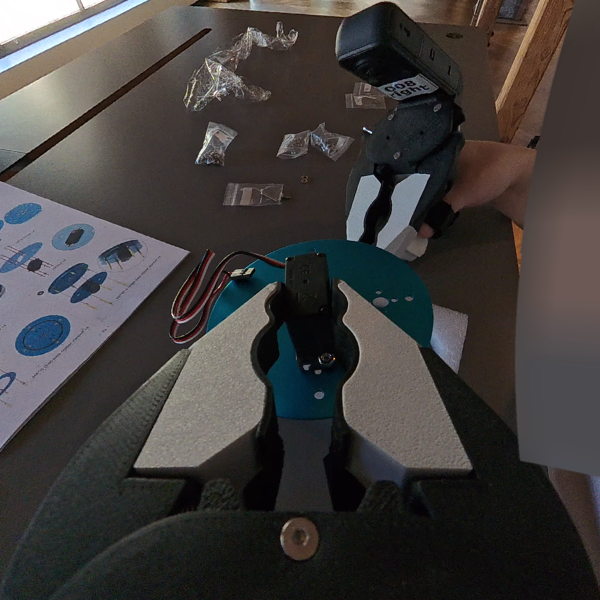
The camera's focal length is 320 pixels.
Question: Report the depth value at the surface at 10,68. Roughly is fine.
Answer: 2.97 m

Question: distance from camera to the surface at 380,468? Roughly is fine.
Answer: 0.06 m

Question: What's the distance to the surface at 435,38 from the camera position? Roughly is fine.
Answer: 0.69 m

Question: Give an estimate of the distance between the surface at 443,47 and the surface at 380,468. Roughly is fine.
Answer: 0.85 m

Question: If I drew a straight line from the surface at 200,67 to the surface at 435,38, how long would it be? Roughly is fine.
Answer: 0.49 m

Question: From where this photo was taken, how far away is the surface at 161,8? Roughly is fine.
Answer: 4.42 m

